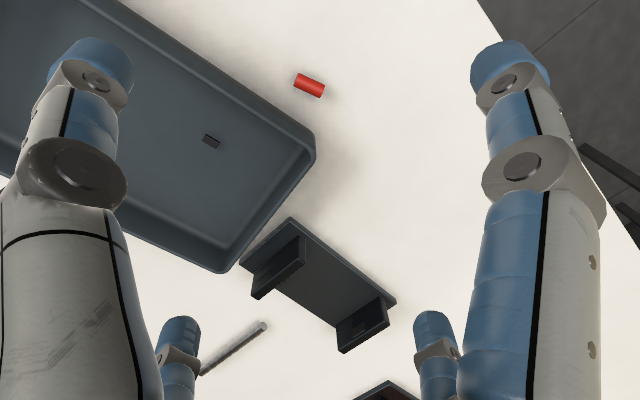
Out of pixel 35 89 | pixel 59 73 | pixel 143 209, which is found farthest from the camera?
pixel 143 209

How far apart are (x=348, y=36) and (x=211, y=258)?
0.670ft

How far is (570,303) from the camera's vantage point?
46 mm

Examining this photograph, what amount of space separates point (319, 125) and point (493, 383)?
246 millimetres

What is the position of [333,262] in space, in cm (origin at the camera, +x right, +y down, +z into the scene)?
(1.2, 5.8, 33.9)

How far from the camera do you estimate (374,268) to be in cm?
35.5

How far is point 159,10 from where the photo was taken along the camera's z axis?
23.2cm

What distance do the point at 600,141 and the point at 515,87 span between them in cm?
129.3

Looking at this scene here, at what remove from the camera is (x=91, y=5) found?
19.8 centimetres

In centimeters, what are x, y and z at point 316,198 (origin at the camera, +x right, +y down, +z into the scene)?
(-0.3, -0.1, 31.0)

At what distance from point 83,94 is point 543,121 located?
88mm

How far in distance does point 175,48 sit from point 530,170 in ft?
0.734

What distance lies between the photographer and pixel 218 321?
0.387m

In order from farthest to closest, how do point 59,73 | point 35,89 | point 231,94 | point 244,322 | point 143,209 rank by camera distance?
point 244,322 → point 143,209 → point 35,89 → point 231,94 → point 59,73

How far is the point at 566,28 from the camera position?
919mm

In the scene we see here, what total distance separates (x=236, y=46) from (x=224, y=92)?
41 millimetres

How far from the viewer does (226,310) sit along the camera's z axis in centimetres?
37.9

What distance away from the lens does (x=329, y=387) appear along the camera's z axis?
1.507 ft

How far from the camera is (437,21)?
0.241 meters

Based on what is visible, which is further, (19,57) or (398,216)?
(398,216)

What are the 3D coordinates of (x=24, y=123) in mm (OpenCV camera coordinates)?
(-212, -55, 263)

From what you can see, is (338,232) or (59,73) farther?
(338,232)

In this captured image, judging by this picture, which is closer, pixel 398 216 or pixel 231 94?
pixel 231 94
